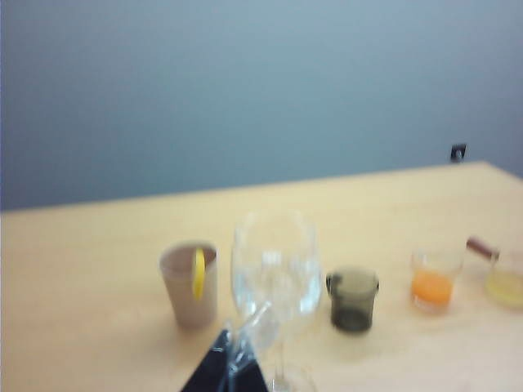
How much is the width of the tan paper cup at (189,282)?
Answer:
roughly 6.0 centimetres
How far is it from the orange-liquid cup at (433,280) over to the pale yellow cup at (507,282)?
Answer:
roughly 11.4 centimetres
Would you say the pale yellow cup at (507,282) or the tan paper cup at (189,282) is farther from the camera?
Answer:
the pale yellow cup
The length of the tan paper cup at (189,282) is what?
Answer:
roughly 10.7 centimetres
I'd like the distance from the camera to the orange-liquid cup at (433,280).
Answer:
roughly 47.5 centimetres
